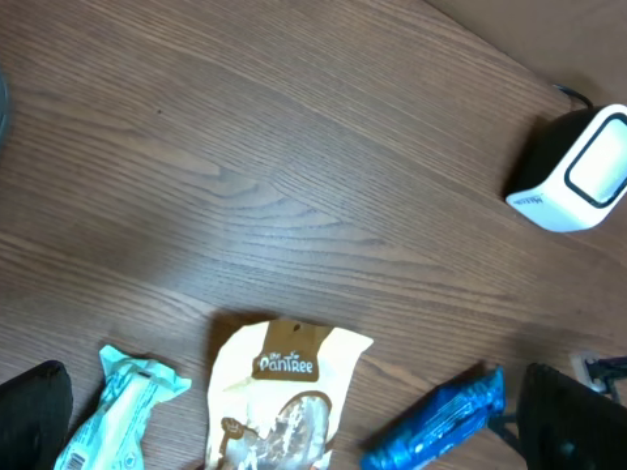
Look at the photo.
How far into the scene is the spot at (238, 225), counting from the camera? Tell me briefly.
Answer:
About 401 mm from the camera.
By how much does the camera's distance to the spot at (362, 426) exceed its distance to the spot at (166, 333)? Tell me briefly.
Answer:
I'd say 71 mm.
Which one is closer to the lens, the spot at (30, 264) or the spot at (450, 328), in this image? Tell me briefly.
Answer:
The closer one is the spot at (30, 264).
Say the depth of the spot at (302, 313). Tell me briefly.
Answer:
425 mm or so.
Could you estimate how far the spot at (75, 330) is from the camera? Tell me briefly.
Answer:
The depth is 355 mm.
distance the spot at (30, 264) and the spot at (166, 333)
Tell me briefly.
Answer:
It comes to 129 mm.
